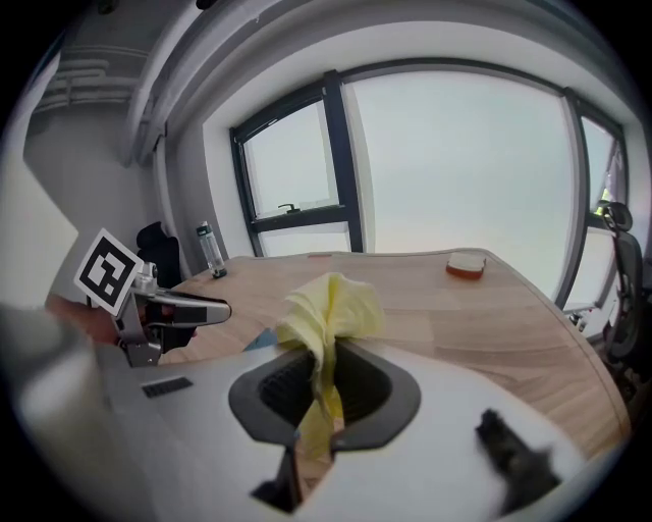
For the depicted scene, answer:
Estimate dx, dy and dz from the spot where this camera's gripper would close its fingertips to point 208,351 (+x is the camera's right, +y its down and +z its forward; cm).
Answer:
(-22.5, 12.4, 12.2)

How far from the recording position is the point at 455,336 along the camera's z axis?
179 mm

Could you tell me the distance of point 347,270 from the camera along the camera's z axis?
1.577 ft

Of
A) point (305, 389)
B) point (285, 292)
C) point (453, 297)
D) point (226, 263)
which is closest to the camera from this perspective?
point (305, 389)

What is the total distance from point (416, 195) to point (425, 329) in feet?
2.640

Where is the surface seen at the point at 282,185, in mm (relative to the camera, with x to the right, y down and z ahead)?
(-345, -575, 1086)

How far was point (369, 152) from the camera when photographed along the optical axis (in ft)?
2.538

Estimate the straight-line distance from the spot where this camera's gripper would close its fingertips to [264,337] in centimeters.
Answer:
19.1

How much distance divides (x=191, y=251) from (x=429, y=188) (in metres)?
2.104

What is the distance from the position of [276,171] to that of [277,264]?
0.824 m

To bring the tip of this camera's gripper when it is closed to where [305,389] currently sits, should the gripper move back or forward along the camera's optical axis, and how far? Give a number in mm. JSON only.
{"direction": "back", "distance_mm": 26}

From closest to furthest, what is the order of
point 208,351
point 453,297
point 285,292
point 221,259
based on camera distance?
point 208,351, point 453,297, point 285,292, point 221,259

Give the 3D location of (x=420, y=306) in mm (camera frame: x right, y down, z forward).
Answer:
(178, 89, 264)

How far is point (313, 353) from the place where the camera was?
0.084 metres

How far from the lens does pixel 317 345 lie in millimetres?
86

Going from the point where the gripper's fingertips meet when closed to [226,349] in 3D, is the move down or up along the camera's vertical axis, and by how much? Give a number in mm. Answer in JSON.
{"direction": "down", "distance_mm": 114}

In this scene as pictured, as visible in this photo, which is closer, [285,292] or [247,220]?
[285,292]

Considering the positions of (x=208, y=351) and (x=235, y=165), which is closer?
(x=208, y=351)

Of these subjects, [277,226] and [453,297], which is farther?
[277,226]

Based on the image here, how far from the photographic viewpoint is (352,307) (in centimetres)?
10.2

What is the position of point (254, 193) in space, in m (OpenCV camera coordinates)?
(-0.635, -0.578, 1.195)

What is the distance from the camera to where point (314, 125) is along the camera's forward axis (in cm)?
81.6

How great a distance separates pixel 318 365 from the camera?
89mm

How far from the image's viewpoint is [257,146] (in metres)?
1.019

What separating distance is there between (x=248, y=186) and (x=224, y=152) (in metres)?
0.356

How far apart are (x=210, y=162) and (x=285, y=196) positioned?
0.661 metres

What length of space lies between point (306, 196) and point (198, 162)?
94.4 centimetres
